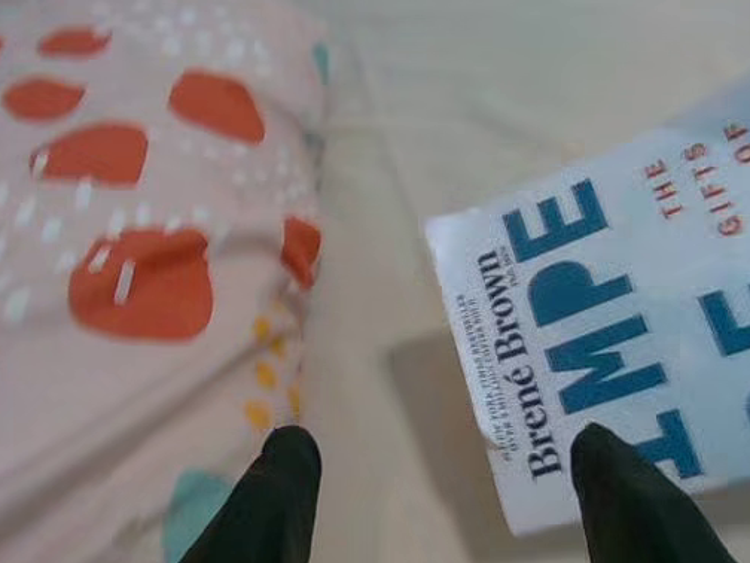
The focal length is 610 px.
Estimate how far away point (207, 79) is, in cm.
37.4
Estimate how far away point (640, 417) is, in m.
0.22
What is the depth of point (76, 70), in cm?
35.6
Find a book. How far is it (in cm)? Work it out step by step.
Pixel: (667, 291)
Endpoints: (651, 132), (743, 481)
Span in pixels = √((743 − 651)² + (481 − 132)²) = 361 px
Actual span ≈ 13.5 cm
Distance = focal length × actual span / span in pixels = 610 × 13.5 / 361 = 22.8 cm
